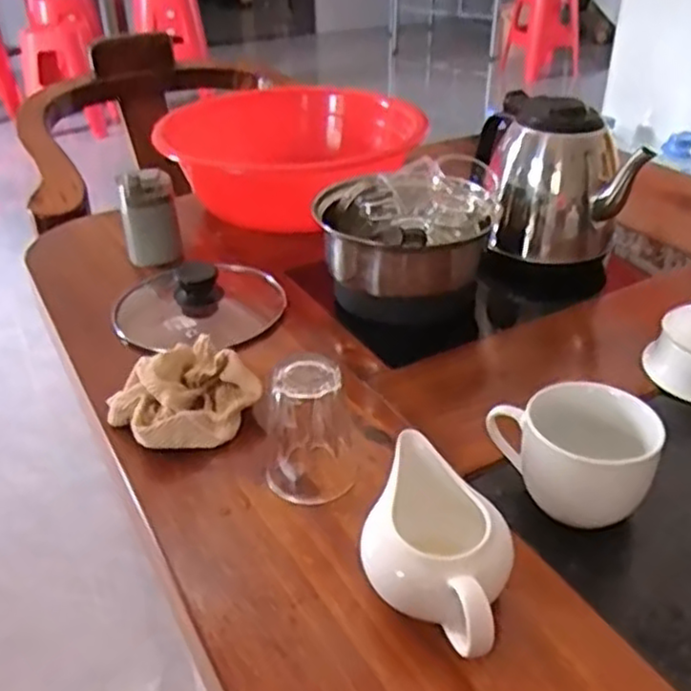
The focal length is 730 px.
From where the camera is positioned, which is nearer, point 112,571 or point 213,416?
point 213,416

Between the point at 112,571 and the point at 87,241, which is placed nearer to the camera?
the point at 87,241

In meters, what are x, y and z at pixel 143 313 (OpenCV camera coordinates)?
(-0.193, -0.031, 0.697)

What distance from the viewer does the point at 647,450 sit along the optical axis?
413 millimetres

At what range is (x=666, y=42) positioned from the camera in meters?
2.044

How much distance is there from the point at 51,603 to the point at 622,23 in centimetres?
203.9

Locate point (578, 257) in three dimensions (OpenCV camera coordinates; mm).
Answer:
(229, -87, 714)

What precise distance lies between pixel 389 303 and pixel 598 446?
271 millimetres

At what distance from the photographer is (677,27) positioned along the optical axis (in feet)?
6.633

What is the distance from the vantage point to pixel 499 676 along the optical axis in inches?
14.21

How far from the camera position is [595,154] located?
677mm

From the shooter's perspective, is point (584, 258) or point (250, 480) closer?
point (250, 480)

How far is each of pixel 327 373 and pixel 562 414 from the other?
14.2cm

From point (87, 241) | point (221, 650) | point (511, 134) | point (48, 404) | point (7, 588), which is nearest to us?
point (221, 650)

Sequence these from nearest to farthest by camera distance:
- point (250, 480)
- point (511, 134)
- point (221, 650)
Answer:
point (221, 650)
point (250, 480)
point (511, 134)

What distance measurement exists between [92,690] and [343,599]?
0.869 meters

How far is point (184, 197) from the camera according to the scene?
0.930 metres

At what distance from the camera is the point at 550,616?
15.32 inches

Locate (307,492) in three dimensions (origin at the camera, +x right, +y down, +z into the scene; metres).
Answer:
(-0.024, 0.095, 0.470)

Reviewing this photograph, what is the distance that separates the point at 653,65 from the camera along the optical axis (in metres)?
2.087

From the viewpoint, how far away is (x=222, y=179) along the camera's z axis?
742 millimetres

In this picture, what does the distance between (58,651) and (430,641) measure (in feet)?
3.244
